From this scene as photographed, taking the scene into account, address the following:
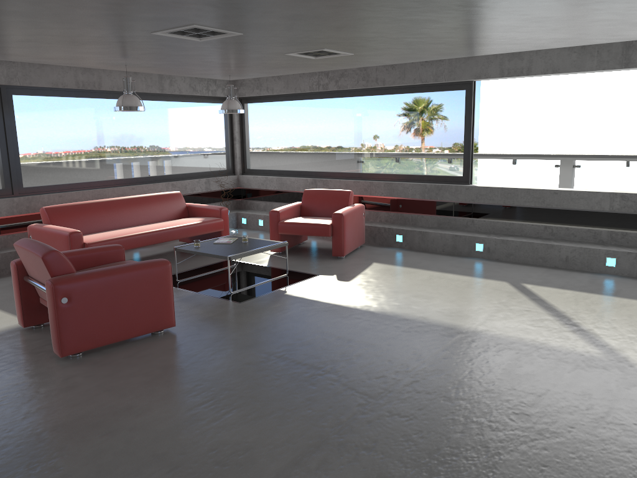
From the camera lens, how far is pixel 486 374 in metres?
4.06

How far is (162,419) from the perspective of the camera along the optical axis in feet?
11.5

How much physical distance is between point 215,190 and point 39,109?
3.42 metres

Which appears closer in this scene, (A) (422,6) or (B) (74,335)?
(A) (422,6)

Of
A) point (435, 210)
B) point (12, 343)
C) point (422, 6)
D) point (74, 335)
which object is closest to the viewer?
point (422, 6)

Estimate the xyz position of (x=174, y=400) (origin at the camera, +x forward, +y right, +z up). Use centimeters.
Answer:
(375, -98, -110)

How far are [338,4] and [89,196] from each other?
19.4ft

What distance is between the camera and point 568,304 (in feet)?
18.5

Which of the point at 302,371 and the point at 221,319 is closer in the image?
the point at 302,371

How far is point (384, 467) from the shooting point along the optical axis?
2.96 m

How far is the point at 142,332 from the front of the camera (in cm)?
484

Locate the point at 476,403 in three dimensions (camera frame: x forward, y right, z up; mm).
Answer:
(3639, 1040, -1081)

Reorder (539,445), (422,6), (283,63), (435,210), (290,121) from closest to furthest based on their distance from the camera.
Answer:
(539,445) → (422,6) → (283,63) → (435,210) → (290,121)

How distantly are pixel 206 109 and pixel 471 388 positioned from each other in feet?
26.0

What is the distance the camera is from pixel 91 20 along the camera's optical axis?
4215mm

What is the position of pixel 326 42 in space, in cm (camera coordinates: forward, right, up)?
(542, 8, 194)

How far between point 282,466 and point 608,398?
7.36 ft

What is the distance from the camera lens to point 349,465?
2979 mm

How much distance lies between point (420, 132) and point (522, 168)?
8.29ft

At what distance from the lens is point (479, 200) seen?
8012 mm

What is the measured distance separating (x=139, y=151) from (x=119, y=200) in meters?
1.52

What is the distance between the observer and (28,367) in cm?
432

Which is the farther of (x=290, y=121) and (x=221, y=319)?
(x=290, y=121)
